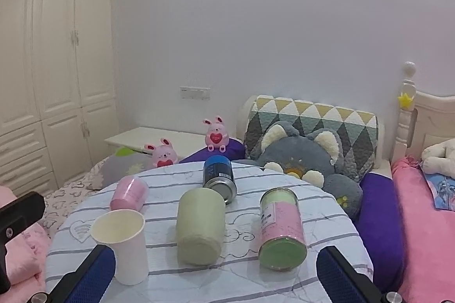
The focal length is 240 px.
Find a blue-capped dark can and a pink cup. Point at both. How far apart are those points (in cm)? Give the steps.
Blue-capped dark can: at (217, 168), depth ≈ 47.9 cm
Pink cup: at (131, 193), depth ≈ 42.5 cm
Offset in the image plane ≈ 16.6 cm
Depth offset = 47.9 − 42.5 = 5.4 cm
Straight-line distance = √(offset in the image plane² + depth offset²) = √(16.6² + 5.4²) = 17.5 cm
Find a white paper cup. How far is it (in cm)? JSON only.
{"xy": [117, 230], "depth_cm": 30.9}
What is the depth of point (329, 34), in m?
0.950
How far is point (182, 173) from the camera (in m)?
0.597
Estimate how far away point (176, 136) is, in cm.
170.8
